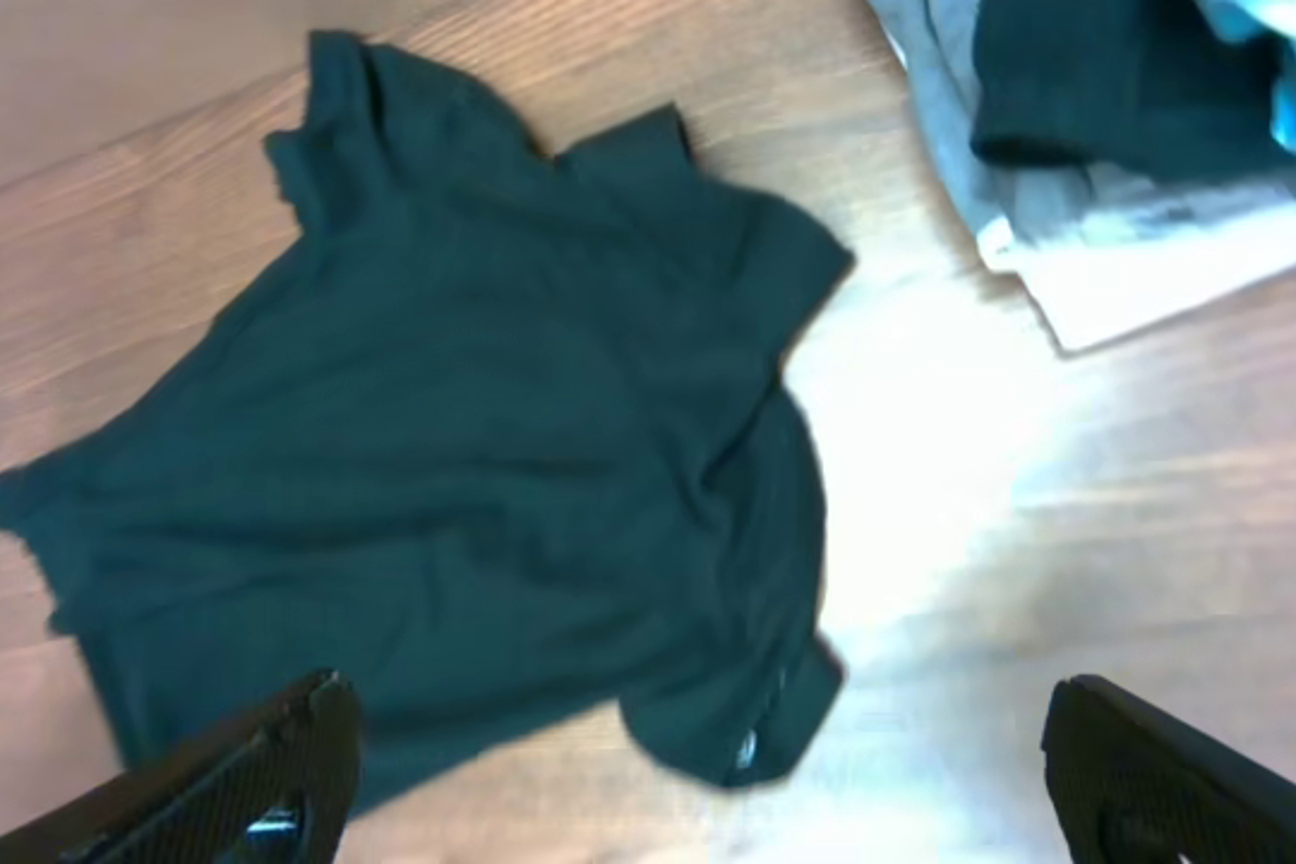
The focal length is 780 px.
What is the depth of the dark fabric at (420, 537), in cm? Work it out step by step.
True span ≈ 44.4 cm
Opposite edges: (371, 804), (501, 103)
Apparent span = √((501 − 371)² + (804 − 103)²) = 713 px
Depth = focal length × true span ÷ apparent span = 780 × 44.4 ÷ 713 = 48.6 cm
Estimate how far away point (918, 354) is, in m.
0.402
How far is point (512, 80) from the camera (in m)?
0.495
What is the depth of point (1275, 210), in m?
0.335
